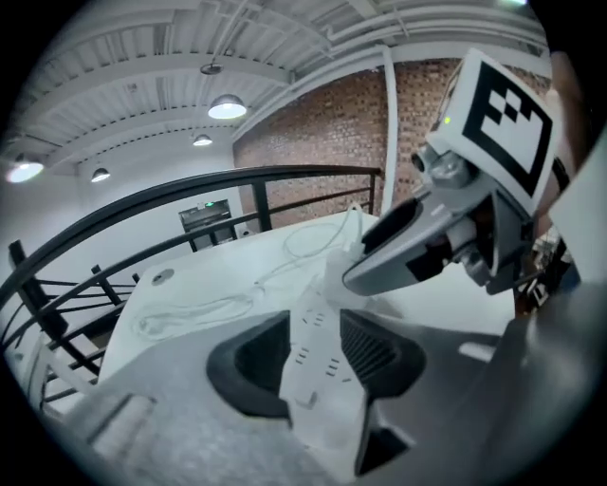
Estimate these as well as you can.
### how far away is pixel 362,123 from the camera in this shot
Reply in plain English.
Close to 1.48 meters.

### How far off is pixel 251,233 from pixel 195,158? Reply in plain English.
approx 3.39 meters

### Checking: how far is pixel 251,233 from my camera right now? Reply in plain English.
About 5.19 meters.

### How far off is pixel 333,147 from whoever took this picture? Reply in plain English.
The depth is 1.91 meters.

